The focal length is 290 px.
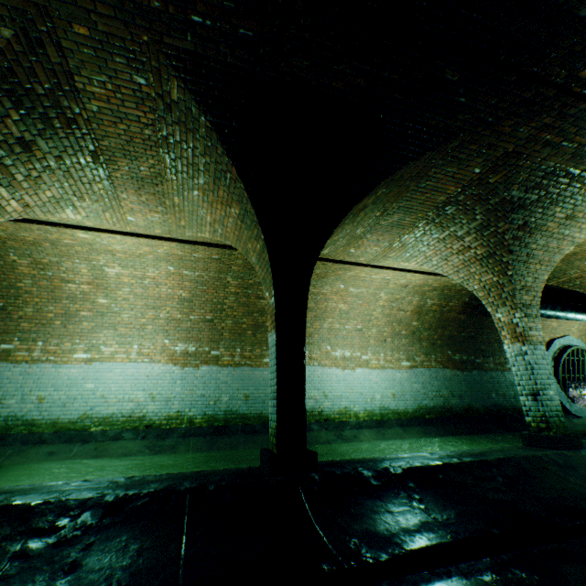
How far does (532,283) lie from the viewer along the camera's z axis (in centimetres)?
600

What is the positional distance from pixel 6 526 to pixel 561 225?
896cm

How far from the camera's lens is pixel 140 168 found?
4.66m

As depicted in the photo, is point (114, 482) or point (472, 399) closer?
point (114, 482)

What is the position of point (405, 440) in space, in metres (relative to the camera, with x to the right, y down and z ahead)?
(3.29, 4.33, 8.59)

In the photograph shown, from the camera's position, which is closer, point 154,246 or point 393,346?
point 154,246

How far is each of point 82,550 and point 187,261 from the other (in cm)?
614

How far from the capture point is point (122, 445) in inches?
276

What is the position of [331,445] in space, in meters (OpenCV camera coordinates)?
(1.05, 4.13, 7.93)

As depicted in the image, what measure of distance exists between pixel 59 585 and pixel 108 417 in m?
6.25

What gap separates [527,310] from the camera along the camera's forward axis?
5.90 m

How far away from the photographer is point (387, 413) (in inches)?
382

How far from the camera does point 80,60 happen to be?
3191mm

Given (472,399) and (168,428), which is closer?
(168,428)

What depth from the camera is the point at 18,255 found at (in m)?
6.90

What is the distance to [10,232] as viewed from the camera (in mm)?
6145

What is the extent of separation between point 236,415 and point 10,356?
5.79m

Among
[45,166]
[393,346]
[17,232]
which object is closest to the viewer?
[45,166]

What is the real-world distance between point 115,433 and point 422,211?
8776 mm

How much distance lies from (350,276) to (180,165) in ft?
18.3

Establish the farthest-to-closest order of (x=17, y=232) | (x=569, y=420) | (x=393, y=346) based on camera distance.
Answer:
(x=569, y=420) → (x=393, y=346) → (x=17, y=232)

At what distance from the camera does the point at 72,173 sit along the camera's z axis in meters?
4.56

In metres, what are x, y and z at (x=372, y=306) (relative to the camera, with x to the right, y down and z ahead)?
(2.70, 0.45, 9.99)
